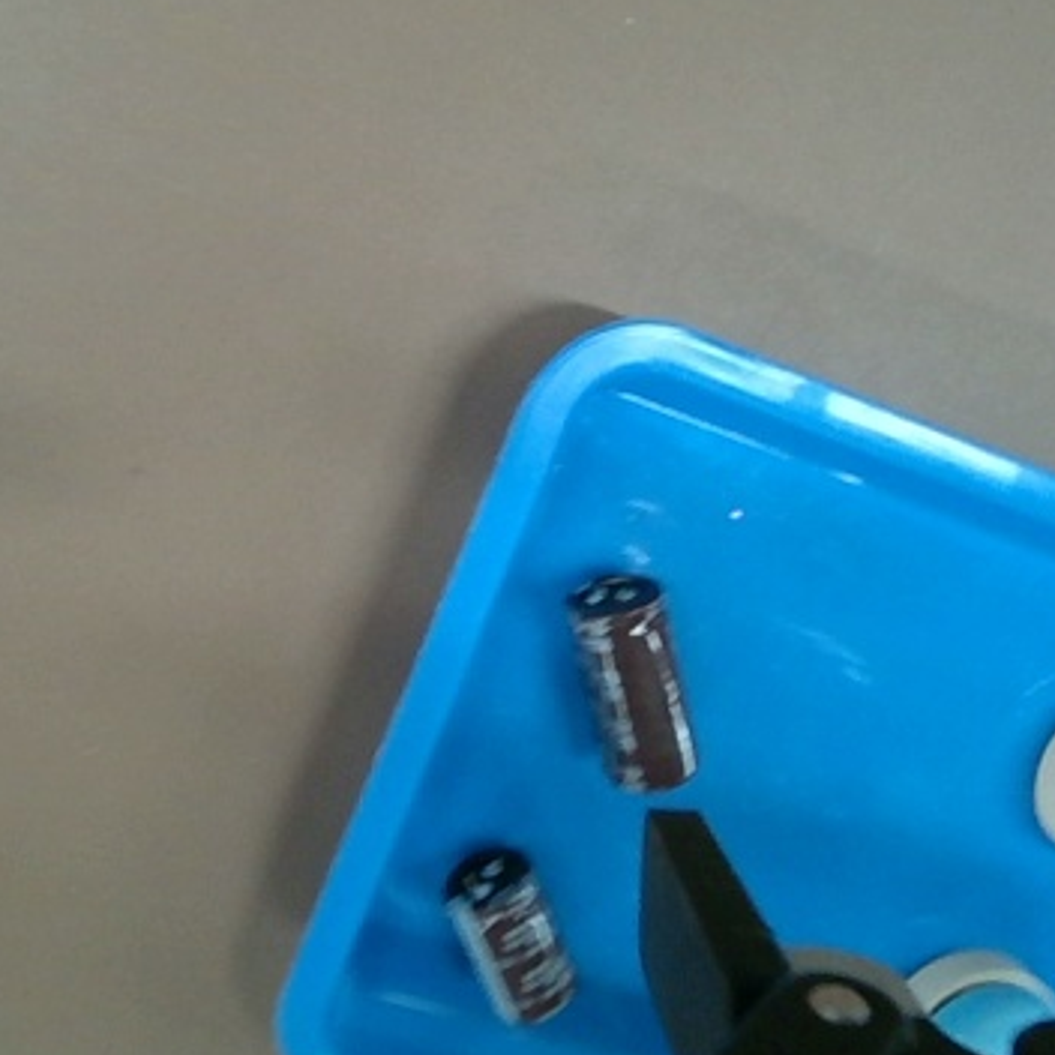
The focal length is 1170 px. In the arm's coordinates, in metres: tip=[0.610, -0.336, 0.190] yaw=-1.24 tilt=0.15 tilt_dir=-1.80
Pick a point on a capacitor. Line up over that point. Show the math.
Capacitor: pixel (511, 933)
Where the gripper would land: (259, 535)
Error right in the picture ≈ 0.072 m
Error up in the picture ≈ -0.123 m
Picture right, in the arm's axes = (cos(yaw), sin(yaw)) = (cos(-1.24), sin(-1.24)) = (0.325, -0.946)
Picture up, in the arm's axes = (-sin(yaw), cos(yaw)) = (0.946, 0.325)
Move = error right * picture right + error up * picture up = 0.072 * (0.325, -0.946) + (-0.123) * (0.946, 0.325) = (-0.093, -0.108) m
New position = tip + move = (0.610, -0.336) + (-0.093, -0.108) = (0.517, -0.444) m
Length of the move = sqrt((-0.093)^2 + (-0.108)^2) = 0.143 m
Lined up before moving (within 0.02 m)? 0.143 >= 0.02, so no
